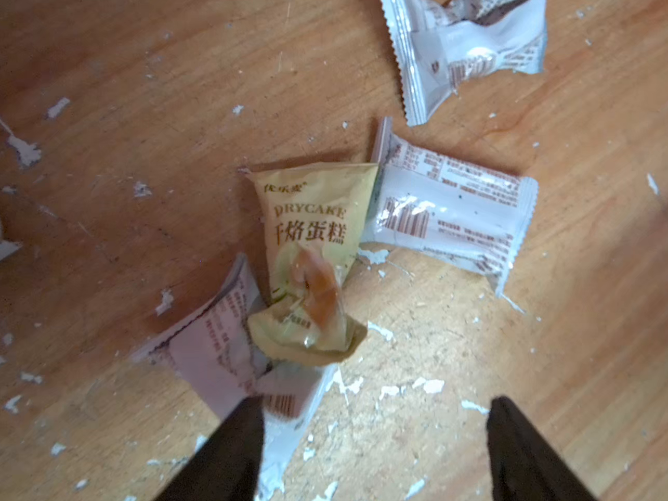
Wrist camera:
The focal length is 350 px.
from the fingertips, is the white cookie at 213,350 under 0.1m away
yep

